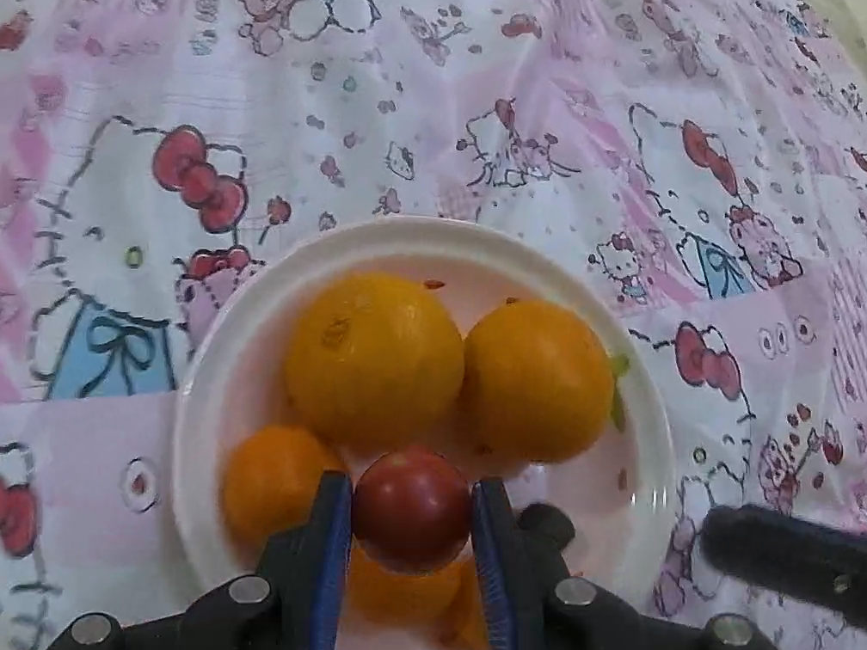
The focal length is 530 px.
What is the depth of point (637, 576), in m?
0.187
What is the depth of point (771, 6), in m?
0.460
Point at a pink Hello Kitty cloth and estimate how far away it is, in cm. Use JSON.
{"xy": [174, 44], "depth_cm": 22.7}
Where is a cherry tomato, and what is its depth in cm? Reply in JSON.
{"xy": [413, 510], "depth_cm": 11.4}
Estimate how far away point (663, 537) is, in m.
0.193
